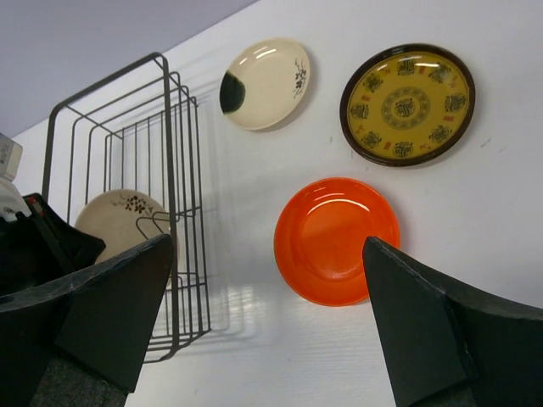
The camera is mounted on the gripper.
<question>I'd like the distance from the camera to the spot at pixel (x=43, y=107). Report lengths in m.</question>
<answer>roughly 0.736 m</answer>
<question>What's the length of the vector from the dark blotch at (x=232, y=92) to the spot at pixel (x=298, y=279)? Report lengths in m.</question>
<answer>roughly 0.306 m</answer>
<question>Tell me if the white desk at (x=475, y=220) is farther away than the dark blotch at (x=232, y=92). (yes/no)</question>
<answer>no</answer>
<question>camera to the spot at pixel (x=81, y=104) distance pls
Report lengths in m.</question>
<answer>roughly 0.711 m</answer>
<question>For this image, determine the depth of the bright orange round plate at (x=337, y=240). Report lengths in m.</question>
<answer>roughly 0.403 m</answer>
